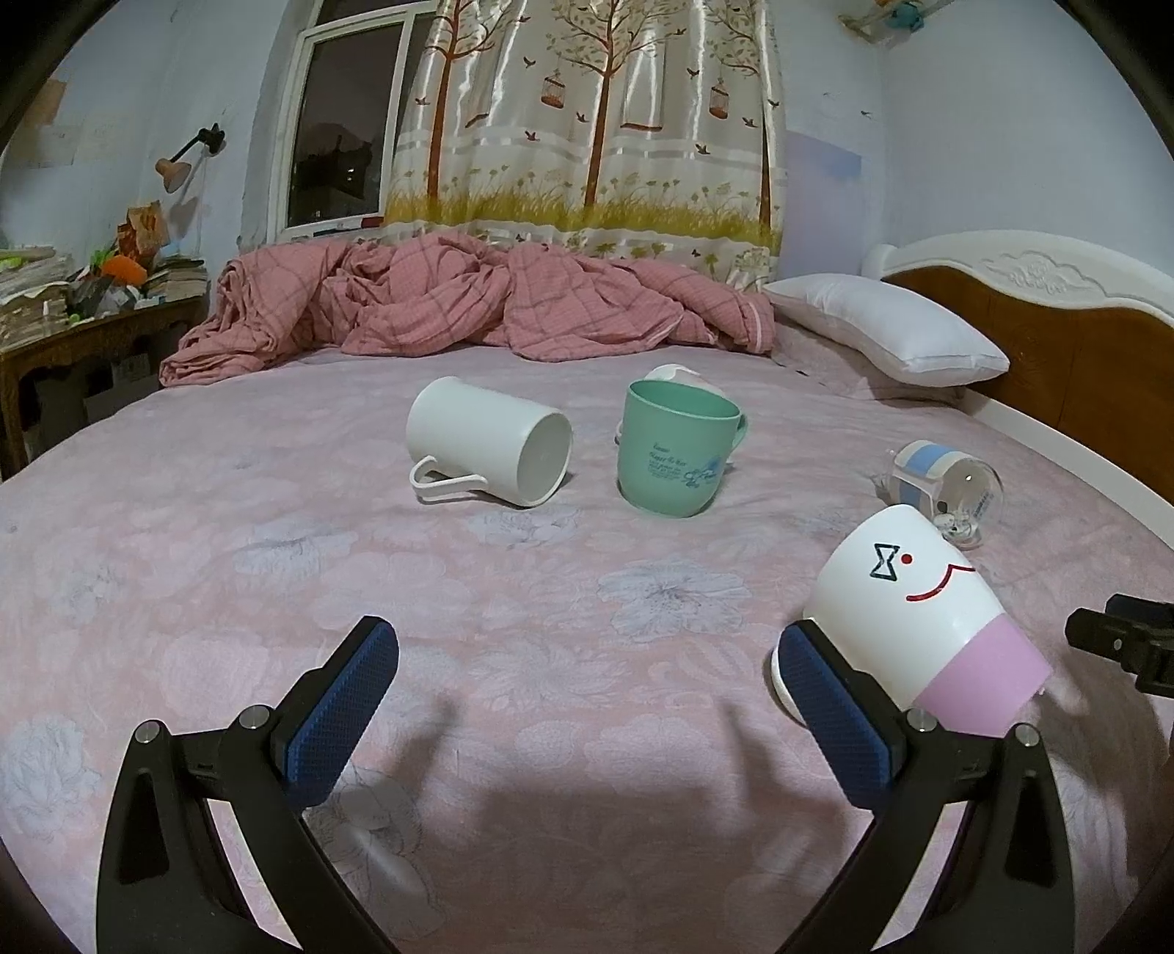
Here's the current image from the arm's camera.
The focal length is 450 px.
Q1. open gripper how much for the plain white mug seen at (503, 445)? (Unit: millimetres) Just the number.
A1. 75

Q2. From the pink blanket seen at (422, 296), how far is the green mug seen at (682, 432)? (Unit: millimetres) Just the number.
A2. 818

Q3. In the actual world, the white pillow seen at (915, 339) is how far from the plain white mug seen at (503, 445)? (Unit: millimetres) Just the number.
A3. 844

